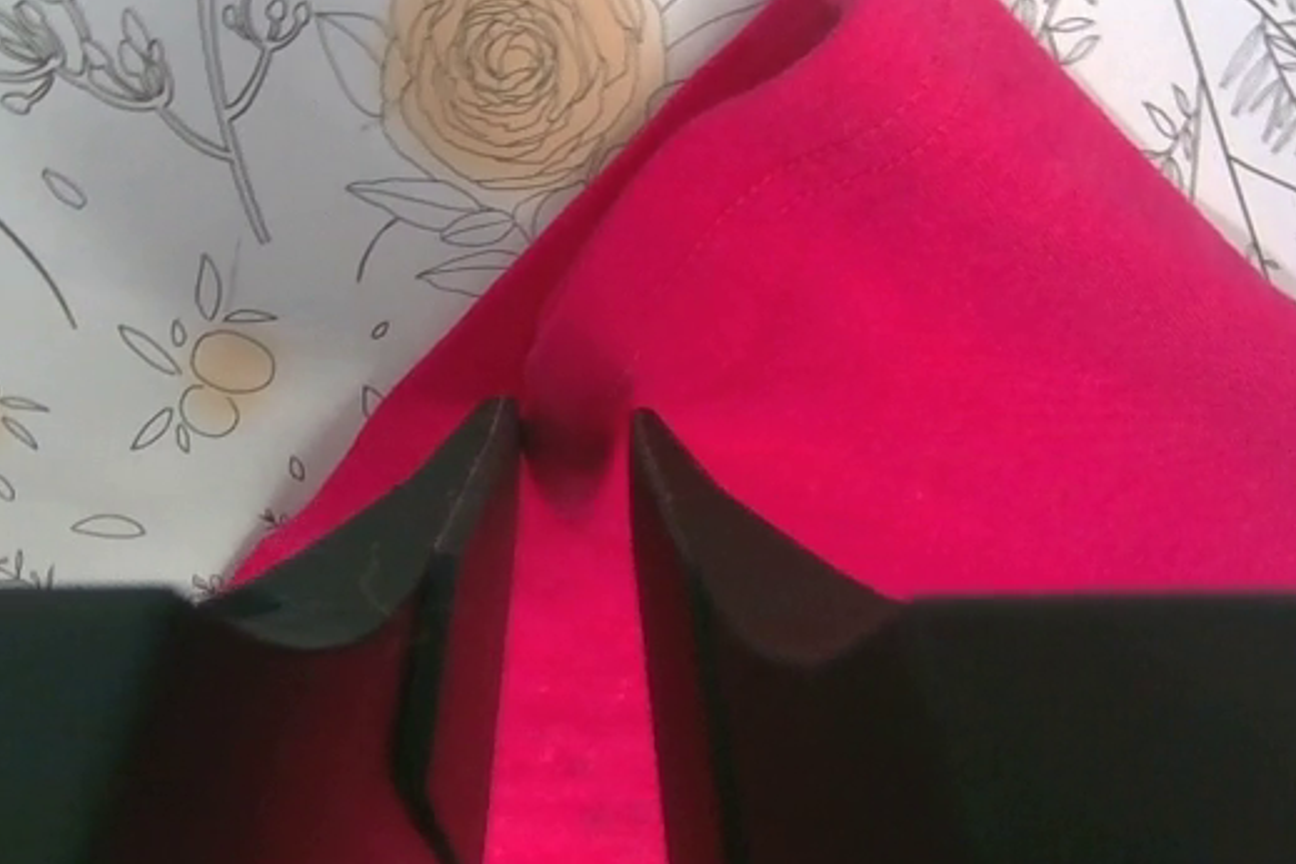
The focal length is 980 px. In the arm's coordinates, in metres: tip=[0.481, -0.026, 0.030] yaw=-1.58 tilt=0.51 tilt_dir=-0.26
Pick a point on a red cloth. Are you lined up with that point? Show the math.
Red cloth: at (885, 268)
Where the gripper would land: (561, 410)
Offset right in the picture ≈ 0.051 m
Offset up in the picture ≈ 0.021 m
Picture right, in the arm's axes = (cos(yaw), sin(yaw)) = (cos(-1.58), sin(-1.58)) = (-0.009, -1.000)
Picture up, in the arm's axes = (-sin(yaw), cos(yaw)) = (1.000, -0.009)
Move = offset right × picture right + offset up × picture up = 0.051 × (-0.009, -1.000) + 0.021 × (1.000, -0.009) = (0.021, -0.051) m
Goal = tip + move = (0.481, -0.026) + (0.021, -0.051) = (0.502, -0.077) m
Length of the move = √(0.021² + (-0.051)²) = 0.055 m
Lined up (within 0.02 m)? 0.055 ≥ 0.02, so no
